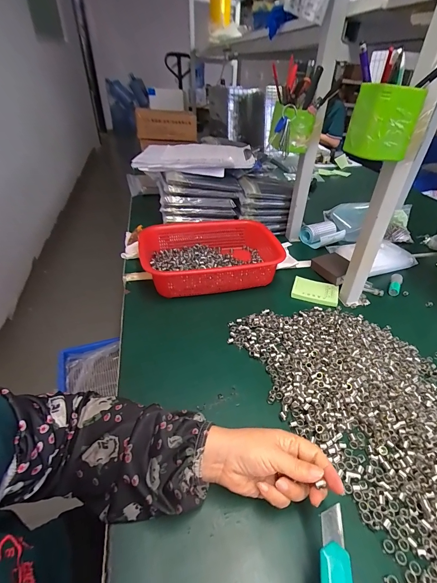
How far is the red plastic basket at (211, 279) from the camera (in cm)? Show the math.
Endpoints: (140, 263), (285, 253)
Real size ≈ 31.5 cm
Size in pixels = √((285 - 140)² + (263 - 253)²) = 145 px
Focal length ≈ 290 px
Distance = focal length · real size / size in pixels = 290 · 31.5 / 145 = 63.0 cm
